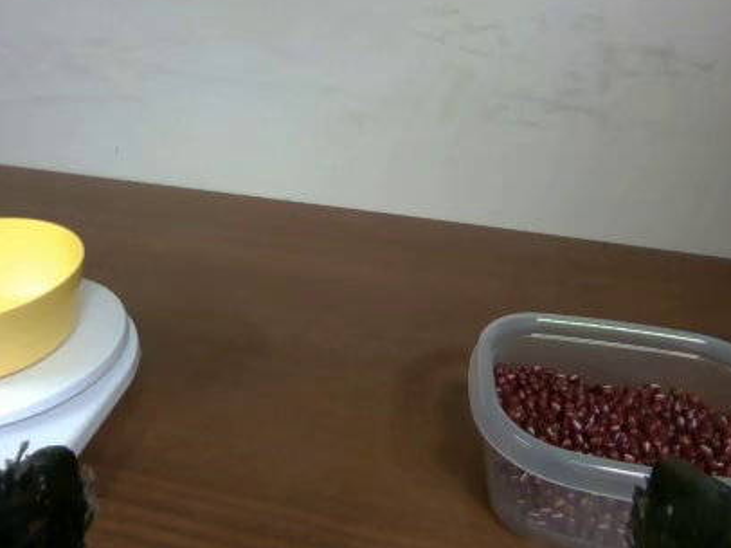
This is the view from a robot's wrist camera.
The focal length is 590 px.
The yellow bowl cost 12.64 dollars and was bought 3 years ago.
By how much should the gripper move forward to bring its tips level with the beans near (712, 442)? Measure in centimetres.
16.3
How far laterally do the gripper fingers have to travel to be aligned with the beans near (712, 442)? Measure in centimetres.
right 17.6
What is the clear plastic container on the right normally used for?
Storing food
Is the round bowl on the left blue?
No, the bowl is yellow.
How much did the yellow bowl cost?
12.64 dollars
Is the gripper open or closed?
The gripper is open.
